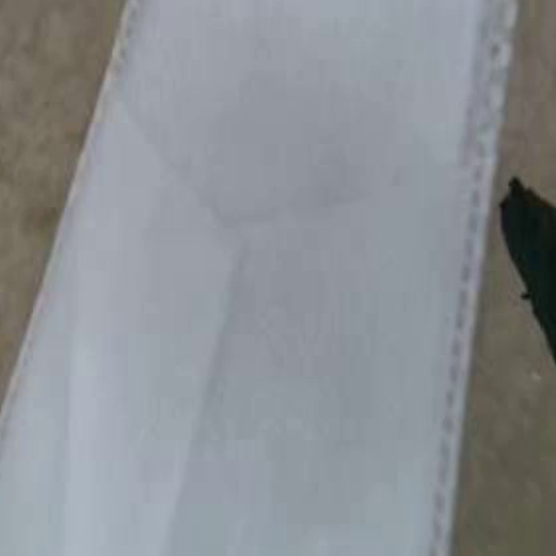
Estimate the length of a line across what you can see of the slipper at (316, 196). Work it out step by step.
True size ≈ 9.5 cm
Edges: (79, 166), (482, 218)
Size in pixels = sqrt((482 - 79)^2 + (218 - 166)^2) = 406 px
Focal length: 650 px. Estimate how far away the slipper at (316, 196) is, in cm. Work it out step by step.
Depth = focal length * true size / size in pixels = 650 * 9.5 / 406 = 15.2 cm
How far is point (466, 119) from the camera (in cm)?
13.4
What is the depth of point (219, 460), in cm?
14.2
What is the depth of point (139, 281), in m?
0.15
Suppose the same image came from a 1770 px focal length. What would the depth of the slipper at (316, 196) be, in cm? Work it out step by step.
Depth = focal length * true size / size in pixels = 1770 * 9.5 / 406 = 41.4 cm
